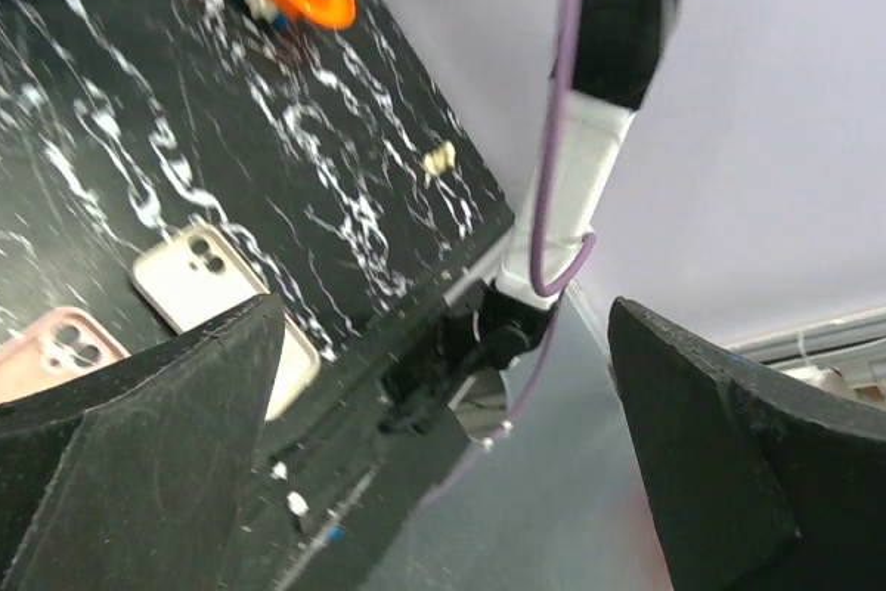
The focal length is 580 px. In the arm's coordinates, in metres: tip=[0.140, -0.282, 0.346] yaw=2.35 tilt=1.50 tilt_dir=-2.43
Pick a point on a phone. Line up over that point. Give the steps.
Phone: pixel (192, 277)
Going straight down, the gripper lands at: (71, 486)
Gap right in the picture ≈ 0.031 m
Gap up in the picture ≈ 0.154 m
Picture right, in the arm's axes = (cos(yaw), sin(yaw)) = (cos(2.35), sin(2.35)) = (-0.703, 0.711)
Picture up, in the arm's axes = (-sin(yaw), cos(yaw)) = (-0.711, -0.703)
Move = gap right × picture right + gap up × picture up = 0.031 × (-0.703, 0.711) + 0.154 × (-0.711, -0.703) = (-0.131, -0.086) m
Goal = tip + move = (0.140, -0.282) + (-0.131, -0.086) = (0.009, -0.368) m
Length of the move = √((-0.131)² + (-0.086)²) = 0.157 m
Lined up already (within 0.02 m)? 0.157 ≥ 0.02, so no
